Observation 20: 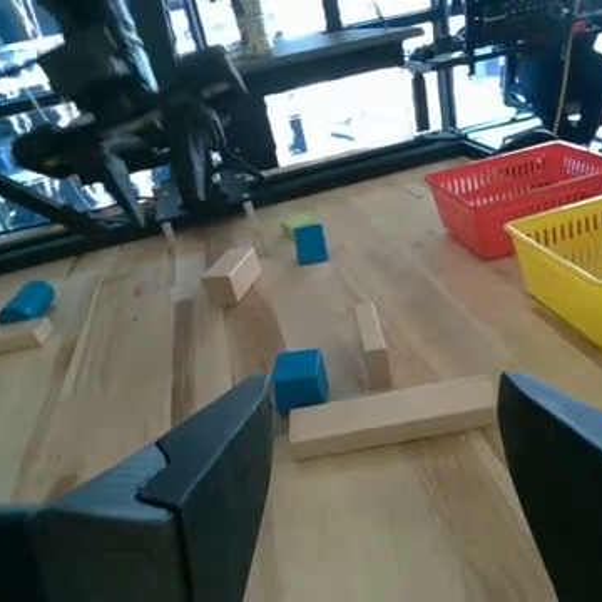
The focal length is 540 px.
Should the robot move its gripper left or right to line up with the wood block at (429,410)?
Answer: right
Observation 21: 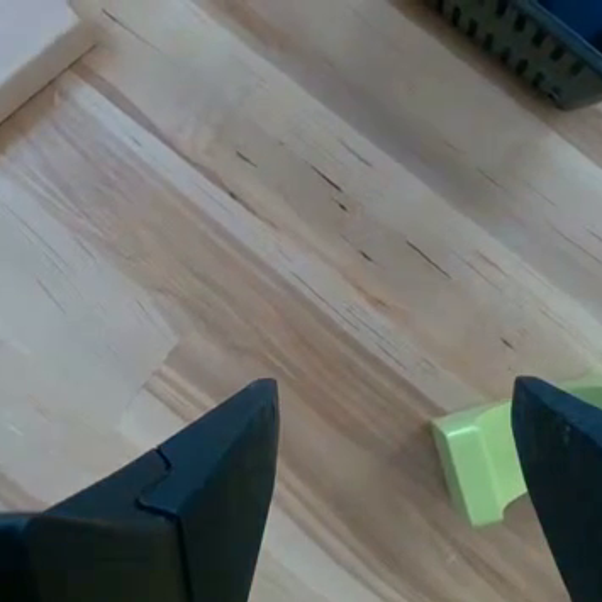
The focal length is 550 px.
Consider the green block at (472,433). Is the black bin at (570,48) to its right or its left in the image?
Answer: right
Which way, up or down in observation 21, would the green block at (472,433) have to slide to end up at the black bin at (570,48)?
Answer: up
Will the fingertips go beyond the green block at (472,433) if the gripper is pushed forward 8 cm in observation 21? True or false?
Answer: true
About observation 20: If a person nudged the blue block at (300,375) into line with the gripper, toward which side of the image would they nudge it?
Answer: right
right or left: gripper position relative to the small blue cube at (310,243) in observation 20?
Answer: right
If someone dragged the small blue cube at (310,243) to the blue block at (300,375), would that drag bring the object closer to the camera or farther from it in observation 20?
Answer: closer
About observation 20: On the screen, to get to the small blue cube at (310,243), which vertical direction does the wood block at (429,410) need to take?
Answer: up
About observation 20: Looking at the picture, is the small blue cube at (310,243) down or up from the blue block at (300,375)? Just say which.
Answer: up
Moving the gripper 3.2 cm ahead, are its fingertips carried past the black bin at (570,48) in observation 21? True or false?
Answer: false
